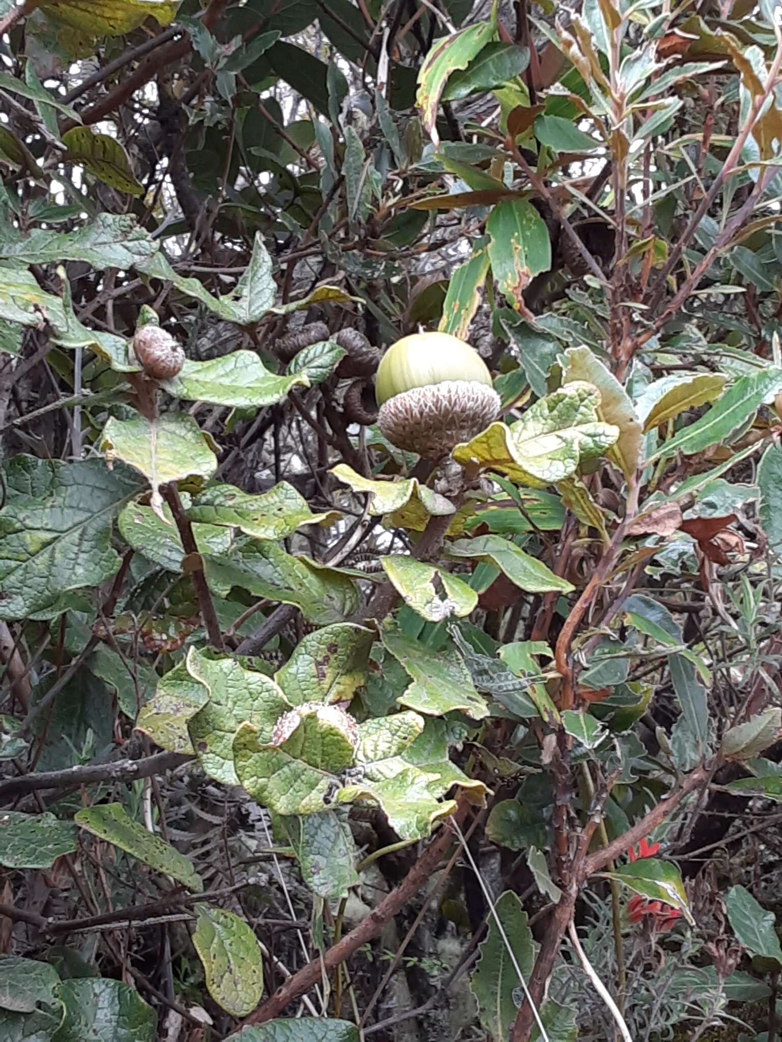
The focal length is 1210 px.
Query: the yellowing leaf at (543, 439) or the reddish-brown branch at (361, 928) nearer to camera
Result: The yellowing leaf is nearer.
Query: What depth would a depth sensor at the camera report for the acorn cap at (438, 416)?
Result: It's about 12.6 inches away.
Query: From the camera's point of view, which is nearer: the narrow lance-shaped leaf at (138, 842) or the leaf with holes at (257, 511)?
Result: The leaf with holes, by the look of it.
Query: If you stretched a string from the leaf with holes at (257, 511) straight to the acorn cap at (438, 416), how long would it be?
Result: About 2.1 inches apart.
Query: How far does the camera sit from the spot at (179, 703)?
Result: It's 12.4 inches away.
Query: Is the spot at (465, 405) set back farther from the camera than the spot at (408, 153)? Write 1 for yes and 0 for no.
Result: 0
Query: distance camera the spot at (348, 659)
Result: Roughly 12.4 inches.
